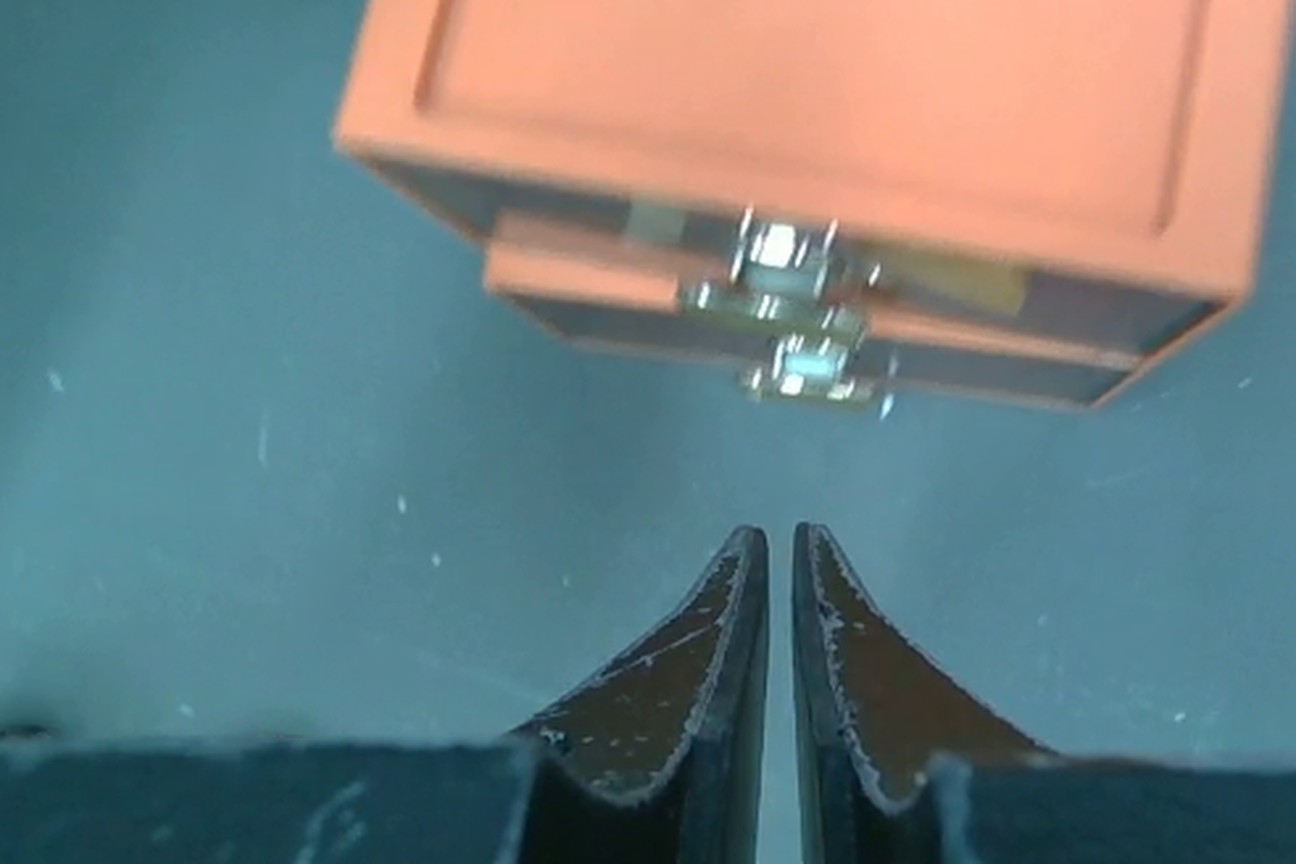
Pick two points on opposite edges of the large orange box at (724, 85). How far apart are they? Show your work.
Physical span ~ 16.4 cm
Edges: (349, 85), (1281, 85)
Span in pixels = 1281 - 349 = 932 px
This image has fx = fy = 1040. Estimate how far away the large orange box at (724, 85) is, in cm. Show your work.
Distance = focal length * physical span / span in pixels = 1040 * 16.4 / 932 = 18.3 cm
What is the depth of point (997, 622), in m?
0.31
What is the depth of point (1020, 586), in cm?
30.7
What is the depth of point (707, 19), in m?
0.19
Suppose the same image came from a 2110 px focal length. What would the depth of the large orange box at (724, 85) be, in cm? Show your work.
Distance = focal length * physical span / span in pixels = 2110 * 16.4 / 932 = 37.1 cm
